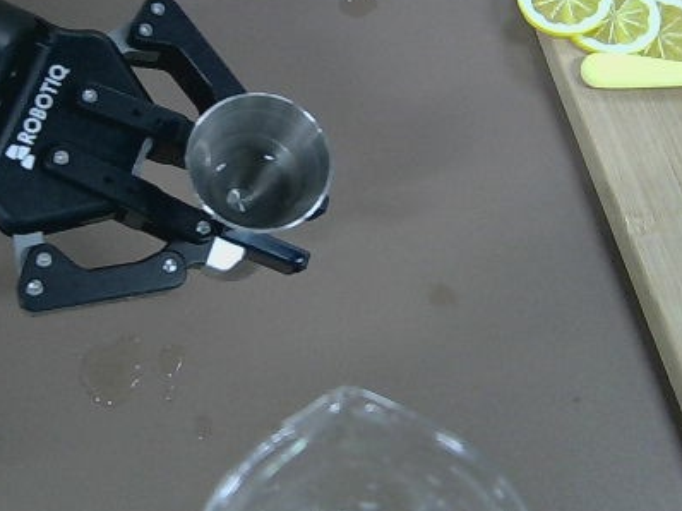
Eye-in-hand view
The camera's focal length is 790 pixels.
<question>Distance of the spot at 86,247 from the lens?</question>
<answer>Somewhere near 46.9 cm.</answer>
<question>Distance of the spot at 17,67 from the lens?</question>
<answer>Somewhere near 26.0 cm.</answer>
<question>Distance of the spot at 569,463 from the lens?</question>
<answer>Somewhere near 45.0 cm.</answer>
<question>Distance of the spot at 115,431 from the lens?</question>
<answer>Somewhere near 44.1 cm.</answer>
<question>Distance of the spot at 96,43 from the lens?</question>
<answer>Somewhere near 27.6 cm.</answer>
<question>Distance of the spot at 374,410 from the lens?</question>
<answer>Somewhere near 45.1 cm.</answer>
